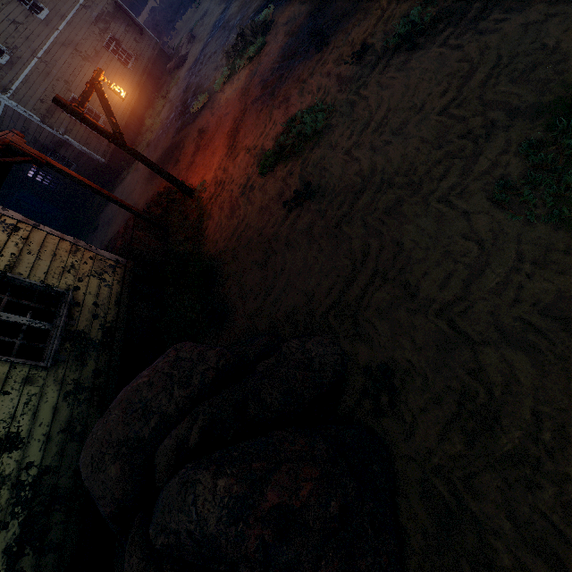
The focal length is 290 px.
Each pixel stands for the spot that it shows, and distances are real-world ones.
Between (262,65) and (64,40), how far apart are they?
13.9 metres

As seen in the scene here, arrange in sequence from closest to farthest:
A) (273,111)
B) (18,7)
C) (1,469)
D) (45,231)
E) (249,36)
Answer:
(1,469) < (45,231) < (273,111) < (249,36) < (18,7)

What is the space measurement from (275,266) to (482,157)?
3062 millimetres

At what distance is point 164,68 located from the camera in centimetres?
2020

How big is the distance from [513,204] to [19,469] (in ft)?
20.7

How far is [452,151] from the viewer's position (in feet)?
11.5

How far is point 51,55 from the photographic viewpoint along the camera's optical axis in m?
14.2

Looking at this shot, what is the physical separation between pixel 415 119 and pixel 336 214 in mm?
1702

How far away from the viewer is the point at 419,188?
361 centimetres

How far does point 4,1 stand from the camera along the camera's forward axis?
1312 cm

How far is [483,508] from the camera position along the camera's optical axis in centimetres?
216

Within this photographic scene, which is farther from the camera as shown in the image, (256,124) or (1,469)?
(256,124)

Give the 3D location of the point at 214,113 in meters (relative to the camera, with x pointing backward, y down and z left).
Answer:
(-9.87, -5.97, 2.48)

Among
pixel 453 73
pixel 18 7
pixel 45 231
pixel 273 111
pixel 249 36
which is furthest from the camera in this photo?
pixel 18 7

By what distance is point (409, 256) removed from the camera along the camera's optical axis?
132 inches

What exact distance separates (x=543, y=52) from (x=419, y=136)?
1.43 m

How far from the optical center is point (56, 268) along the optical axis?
5.16m

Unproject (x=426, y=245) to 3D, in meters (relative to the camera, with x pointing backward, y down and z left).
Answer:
(-3.26, -0.46, -1.60)

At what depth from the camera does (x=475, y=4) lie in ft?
13.6

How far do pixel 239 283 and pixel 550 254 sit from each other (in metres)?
4.18

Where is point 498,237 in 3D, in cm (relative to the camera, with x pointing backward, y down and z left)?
(-284, -48, -210)

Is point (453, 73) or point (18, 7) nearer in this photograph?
point (453, 73)

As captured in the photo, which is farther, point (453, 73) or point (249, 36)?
point (249, 36)
